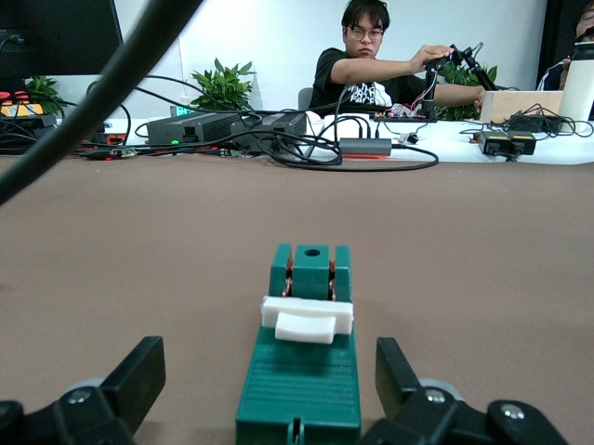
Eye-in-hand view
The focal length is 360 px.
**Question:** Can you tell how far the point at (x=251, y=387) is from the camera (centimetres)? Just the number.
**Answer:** 14

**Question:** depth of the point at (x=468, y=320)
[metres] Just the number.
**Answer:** 0.22

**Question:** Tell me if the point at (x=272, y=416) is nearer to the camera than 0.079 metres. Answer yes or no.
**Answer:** No.

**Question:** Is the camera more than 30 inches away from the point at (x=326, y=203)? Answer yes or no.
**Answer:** No.

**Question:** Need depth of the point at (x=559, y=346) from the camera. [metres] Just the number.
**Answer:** 0.19

